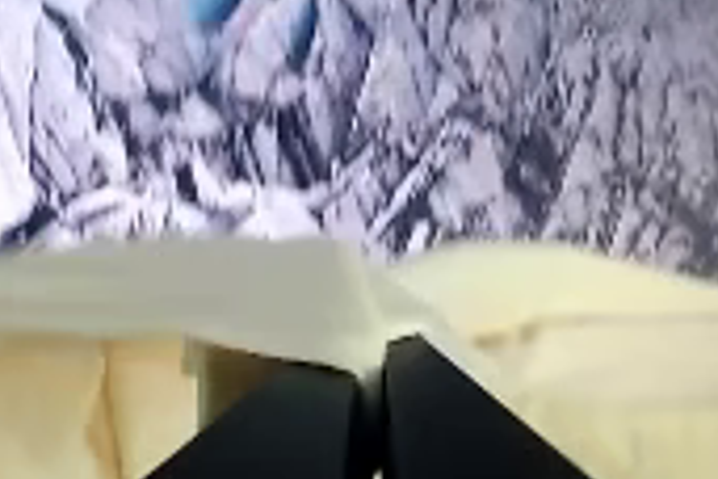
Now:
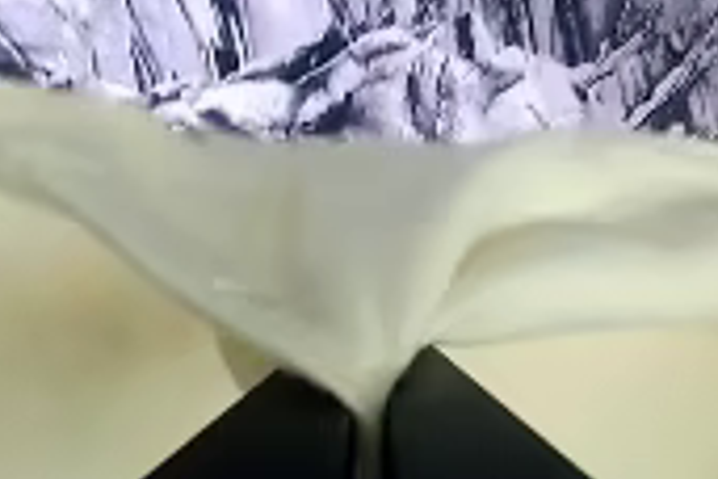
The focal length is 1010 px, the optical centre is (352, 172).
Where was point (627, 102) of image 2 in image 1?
[367, 214]
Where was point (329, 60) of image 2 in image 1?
[39, 235]
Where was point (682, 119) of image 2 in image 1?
[425, 217]
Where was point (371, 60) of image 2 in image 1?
[86, 226]
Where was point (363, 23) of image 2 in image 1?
[73, 191]
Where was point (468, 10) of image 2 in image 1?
[186, 158]
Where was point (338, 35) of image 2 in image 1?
[45, 208]
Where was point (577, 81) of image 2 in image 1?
[311, 204]
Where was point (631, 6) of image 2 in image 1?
[359, 124]
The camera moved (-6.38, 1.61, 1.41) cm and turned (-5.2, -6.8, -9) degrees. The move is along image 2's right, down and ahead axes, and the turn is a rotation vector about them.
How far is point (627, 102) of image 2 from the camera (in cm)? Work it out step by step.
Same point in image 1: (367, 214)
Lens distortion: small
With the camera's turn undone = (367, 214) rotated by (5.2, 6.8, 9) degrees = (488, 134)
Shift in x = 488 − 627 = -139 px
Pixels from centre = 488 − 352 = 136 px
Depth = (focal length × move right − pixels from centre × move ahead) / shift = (1010 × (-6.38) − 136 × 1.41) / (-139) = (-6443.8 − 191.76) / (-139) = -6635.56 / (-139) = 47.7 cm
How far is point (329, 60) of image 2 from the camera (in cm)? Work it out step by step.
Same point in image 1: (39, 235)
Lens distortion: small
With the camera's turn undone = (39, 235) rotated by (5.2, 6.8, 9) degrees = (167, 104)
Shift in x = 167 − 329 = -162 px
Pixels from centre = 167 − 352 = -185 px
Depth = (focal length × move right − pixels from centre × move ahead) / shift = (1010 × (-6.38) − (-185) × 1.41) / (-162) = (-6443.8 − (-260.85)) / (-162) = -6182.95 / (-162) = 38.2 cm
